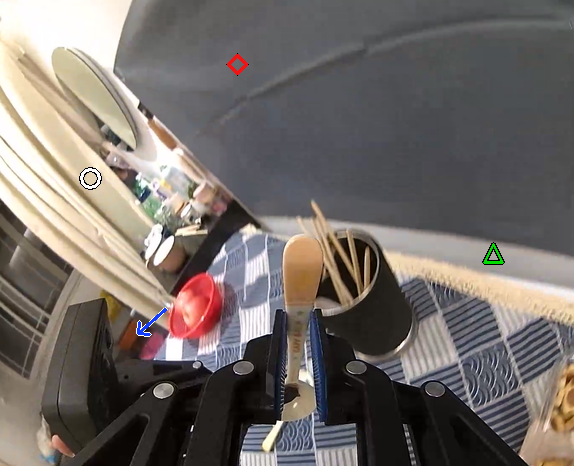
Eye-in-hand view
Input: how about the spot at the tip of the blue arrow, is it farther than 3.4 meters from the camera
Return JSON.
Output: {"result": false}
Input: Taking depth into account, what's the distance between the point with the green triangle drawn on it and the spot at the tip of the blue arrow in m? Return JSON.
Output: {"result_m": 2.607}
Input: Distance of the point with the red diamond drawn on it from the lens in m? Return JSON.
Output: {"result_m": 0.305}
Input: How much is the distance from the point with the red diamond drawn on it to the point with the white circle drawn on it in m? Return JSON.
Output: {"result_m": 1.066}
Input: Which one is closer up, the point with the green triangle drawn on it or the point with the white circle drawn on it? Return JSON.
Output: {"result": "point with the green triangle drawn on it"}
